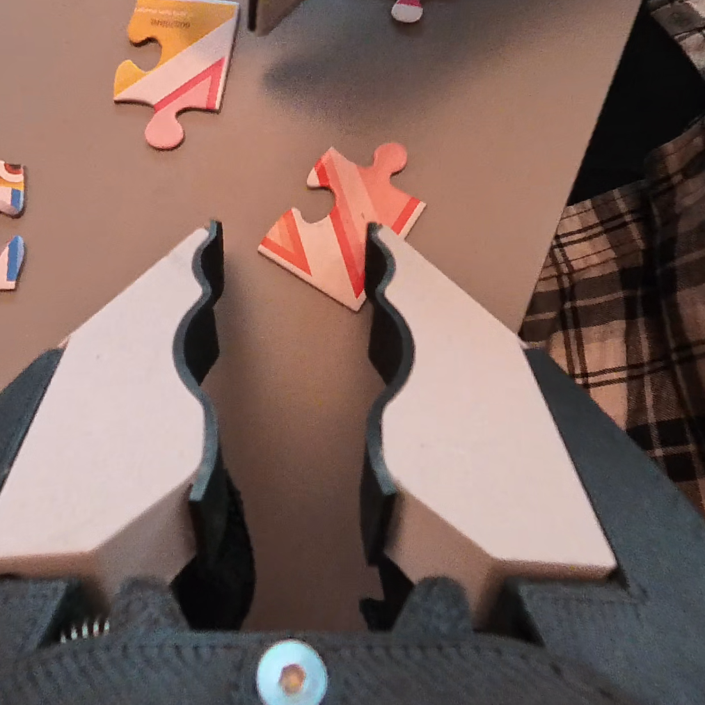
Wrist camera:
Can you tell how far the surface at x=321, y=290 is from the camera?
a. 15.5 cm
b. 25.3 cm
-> a
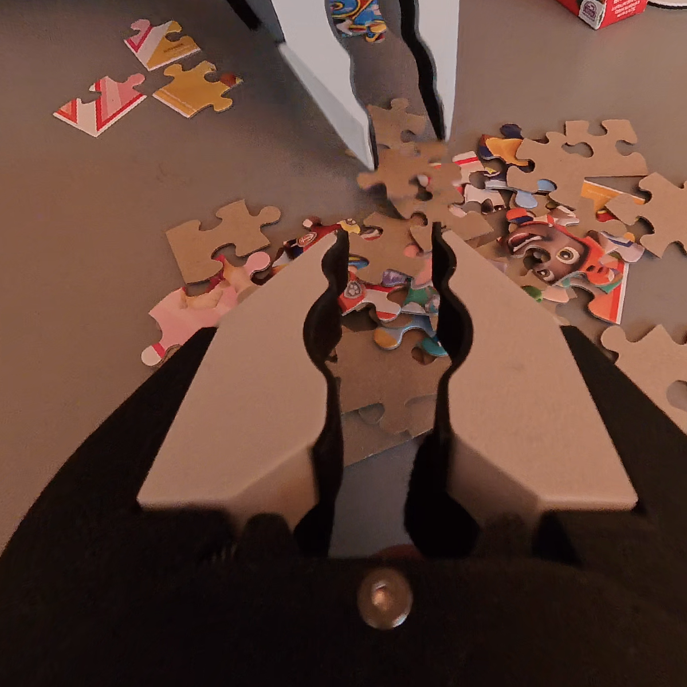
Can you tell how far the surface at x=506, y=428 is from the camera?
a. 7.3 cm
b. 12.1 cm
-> a
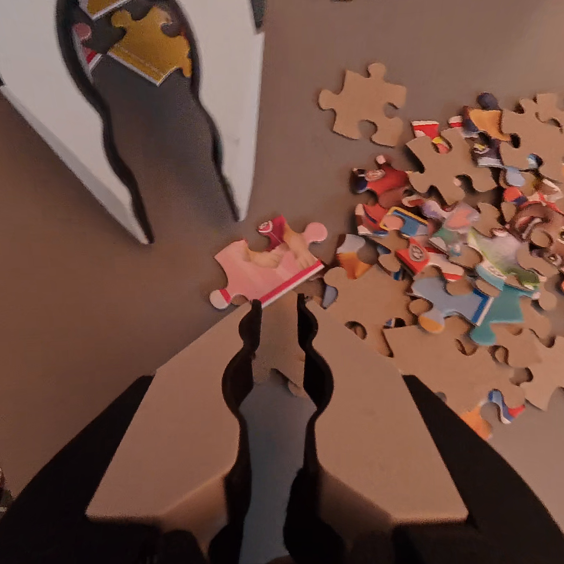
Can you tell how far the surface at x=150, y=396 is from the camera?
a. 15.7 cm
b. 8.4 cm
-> b
